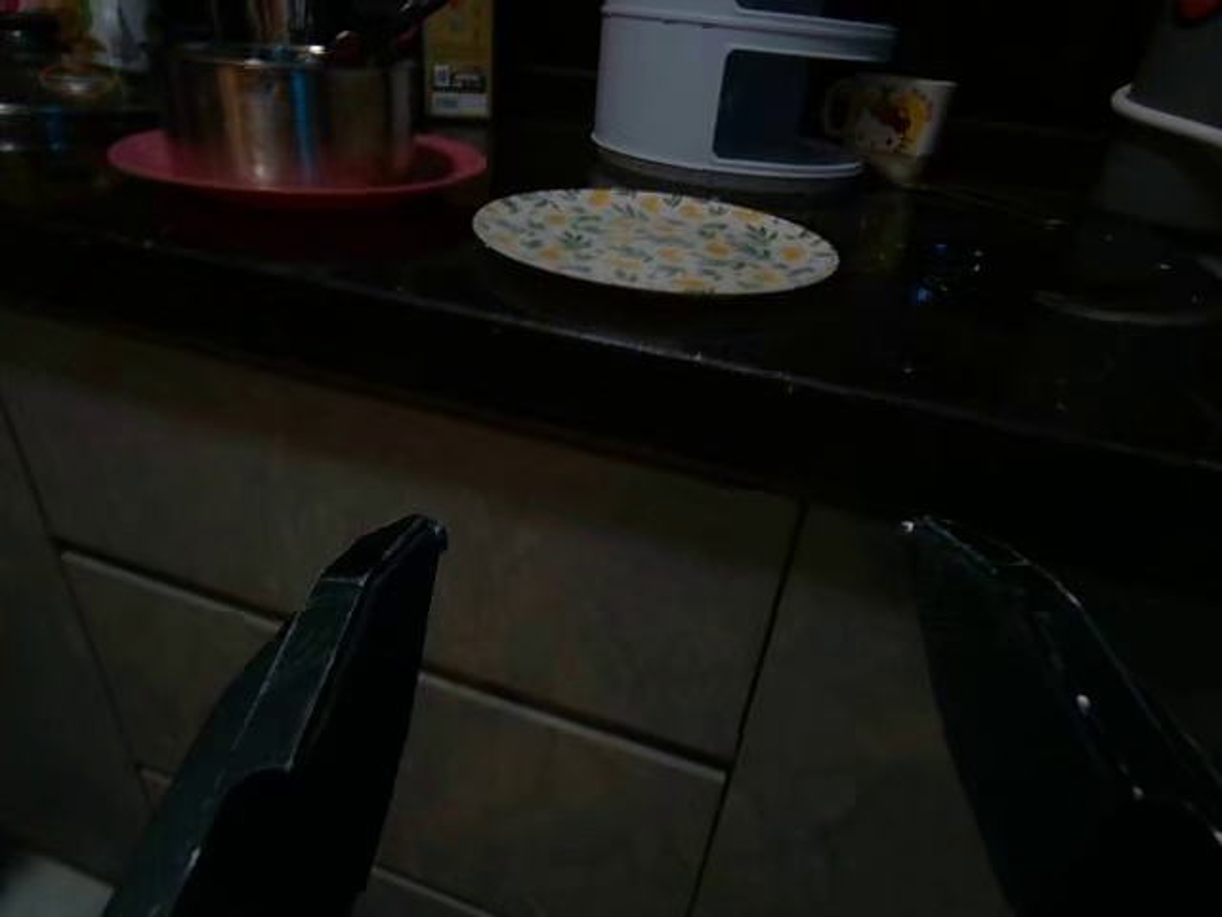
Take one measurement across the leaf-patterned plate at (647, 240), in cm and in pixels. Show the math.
Real span ≈ 18.0 cm
Opposite edges: (474, 219), (838, 264)
Apparent span = √((838 - 474)² + (264 - 219)²) = 367 px
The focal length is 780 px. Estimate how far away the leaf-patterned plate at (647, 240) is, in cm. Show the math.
Distance = focal length · real span / apparent span = 780 · 18.0 / 367 = 38.3 cm
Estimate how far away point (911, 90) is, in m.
0.615
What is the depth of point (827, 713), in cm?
37.3
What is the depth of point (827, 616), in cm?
34.8
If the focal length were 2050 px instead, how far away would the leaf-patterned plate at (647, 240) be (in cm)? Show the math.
Distance = focal length · real span / apparent span = 2050 · 18.0 / 367 = 100.5 cm
